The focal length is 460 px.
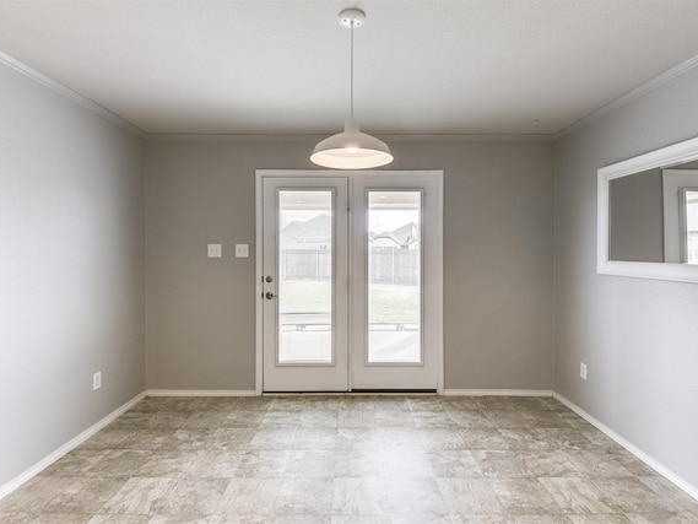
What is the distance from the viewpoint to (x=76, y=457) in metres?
2.95

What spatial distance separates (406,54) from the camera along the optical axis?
248 centimetres

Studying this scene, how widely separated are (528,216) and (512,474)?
2320 millimetres

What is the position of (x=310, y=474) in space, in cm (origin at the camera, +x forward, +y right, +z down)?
(270, -22, 124)

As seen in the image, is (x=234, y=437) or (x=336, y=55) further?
(x=234, y=437)

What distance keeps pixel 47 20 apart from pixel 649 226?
3.43m

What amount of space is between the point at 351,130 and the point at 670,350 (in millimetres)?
2247

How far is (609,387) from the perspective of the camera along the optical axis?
3.29 m

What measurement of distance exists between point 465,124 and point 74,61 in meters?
2.77

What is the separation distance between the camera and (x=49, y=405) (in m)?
2.87

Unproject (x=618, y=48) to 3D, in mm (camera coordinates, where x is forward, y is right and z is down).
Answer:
(2383, 1408, -1113)

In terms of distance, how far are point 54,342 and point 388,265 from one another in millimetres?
2591

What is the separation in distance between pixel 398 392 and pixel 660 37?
321cm

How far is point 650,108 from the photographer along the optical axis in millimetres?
2839

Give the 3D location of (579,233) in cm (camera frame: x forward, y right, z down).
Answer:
(373, 188, -23)

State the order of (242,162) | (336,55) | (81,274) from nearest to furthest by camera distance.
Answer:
(336,55) < (81,274) < (242,162)

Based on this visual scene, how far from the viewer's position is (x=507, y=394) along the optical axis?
4186 mm

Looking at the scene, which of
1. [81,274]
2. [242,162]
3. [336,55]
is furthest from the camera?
[242,162]

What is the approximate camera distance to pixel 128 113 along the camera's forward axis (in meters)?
3.55

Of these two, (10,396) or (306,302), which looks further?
(306,302)

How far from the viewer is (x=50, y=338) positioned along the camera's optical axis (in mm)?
2898

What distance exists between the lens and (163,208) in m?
4.18

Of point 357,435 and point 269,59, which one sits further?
point 357,435
